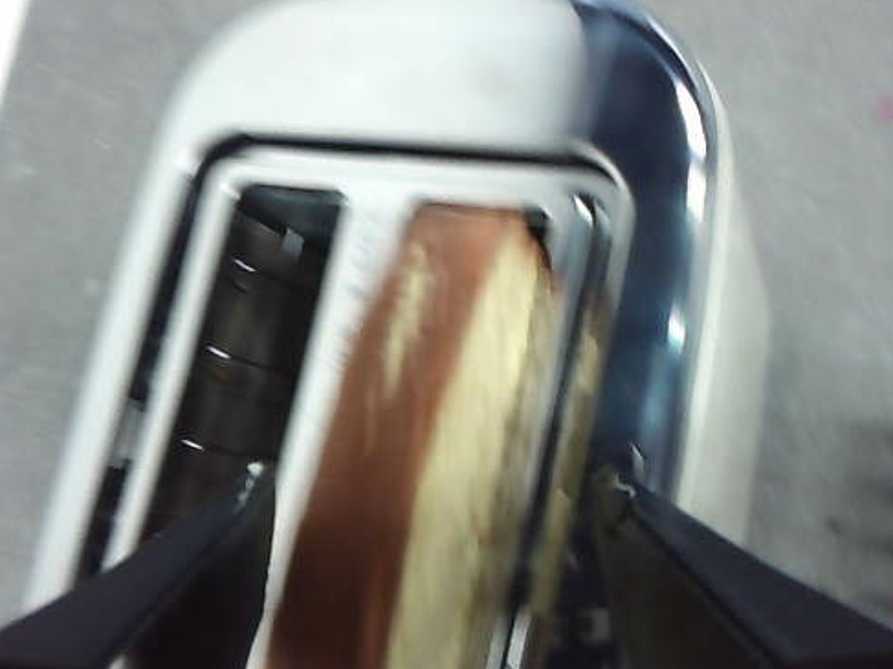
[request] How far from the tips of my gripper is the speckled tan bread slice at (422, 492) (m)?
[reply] 0.039 metres.
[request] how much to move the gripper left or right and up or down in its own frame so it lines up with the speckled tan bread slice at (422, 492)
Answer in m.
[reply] Left 0.003 metres and down 0.020 metres.
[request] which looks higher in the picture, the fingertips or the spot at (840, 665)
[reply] The fingertips.
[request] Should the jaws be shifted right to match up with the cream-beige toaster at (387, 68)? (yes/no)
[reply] No.
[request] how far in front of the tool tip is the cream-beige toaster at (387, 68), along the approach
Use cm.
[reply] 10.3 centimetres.
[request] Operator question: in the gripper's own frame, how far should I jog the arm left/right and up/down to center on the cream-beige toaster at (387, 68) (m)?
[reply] Left 0.012 metres and up 0.059 metres.
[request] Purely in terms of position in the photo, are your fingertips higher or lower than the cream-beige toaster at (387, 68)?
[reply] Lower.
